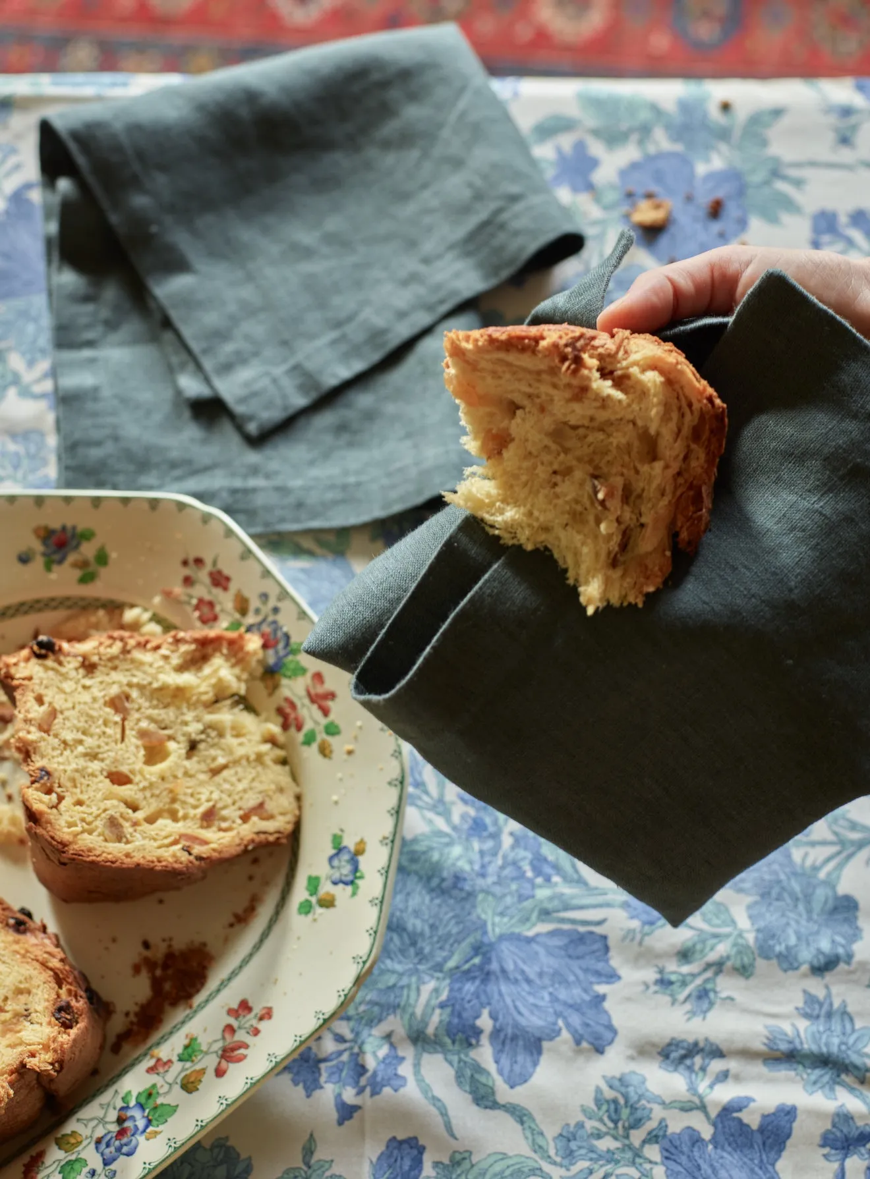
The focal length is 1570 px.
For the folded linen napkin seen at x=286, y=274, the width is 21.7 cm.
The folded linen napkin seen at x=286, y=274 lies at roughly 68.1 cm from the camera.
